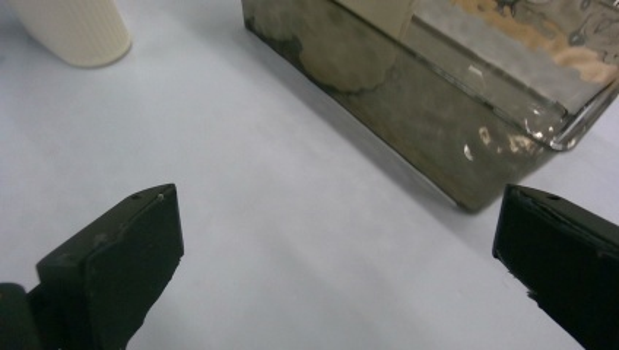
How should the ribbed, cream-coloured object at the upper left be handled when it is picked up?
It should be grasped gently around its sides with only moderate force, so that it is neither crushed nor tipped over.
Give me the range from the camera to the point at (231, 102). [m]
0.25 m.
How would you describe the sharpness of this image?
The image is somewhat soft and slightly blurred, with little fine detail visible.
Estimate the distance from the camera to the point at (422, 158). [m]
0.21 m.
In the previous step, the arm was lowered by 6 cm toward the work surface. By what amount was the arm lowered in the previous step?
The arm was lowered by 6 cm in the previous step.
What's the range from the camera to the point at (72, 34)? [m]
0.23 m.
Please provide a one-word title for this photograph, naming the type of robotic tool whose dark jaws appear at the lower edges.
Gripper
